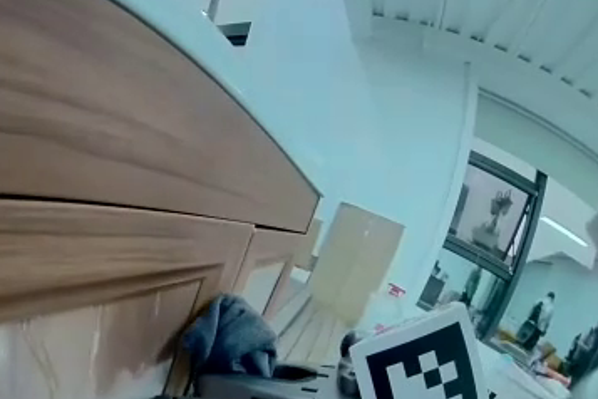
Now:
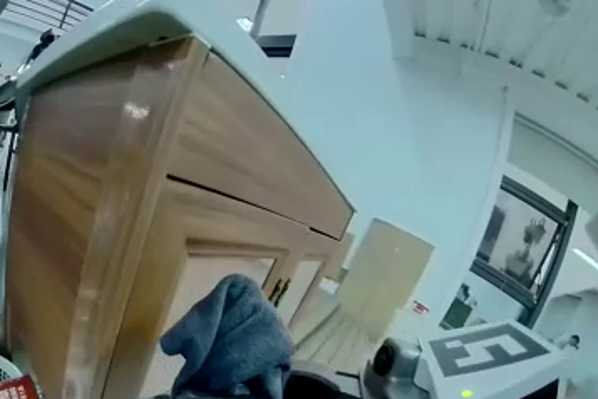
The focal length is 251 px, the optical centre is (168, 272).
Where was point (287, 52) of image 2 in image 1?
[242, 40]
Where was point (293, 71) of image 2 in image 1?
[251, 58]
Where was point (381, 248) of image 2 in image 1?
[350, 233]
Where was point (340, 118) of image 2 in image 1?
[300, 103]
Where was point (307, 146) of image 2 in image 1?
[215, 75]
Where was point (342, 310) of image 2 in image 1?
[315, 301]
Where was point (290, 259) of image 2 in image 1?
[228, 273]
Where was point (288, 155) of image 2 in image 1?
[163, 85]
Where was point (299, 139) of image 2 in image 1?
[187, 57]
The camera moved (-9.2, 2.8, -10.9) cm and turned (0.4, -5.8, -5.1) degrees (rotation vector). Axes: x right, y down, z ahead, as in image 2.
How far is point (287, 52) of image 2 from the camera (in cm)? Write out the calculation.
In image 1: (242, 40)
Lens distortion: too large to triangulate
Depth ~ 254.6 cm
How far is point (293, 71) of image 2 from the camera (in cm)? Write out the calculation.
In image 1: (251, 58)
Lens distortion: too large to triangulate
Depth ~ 232.2 cm
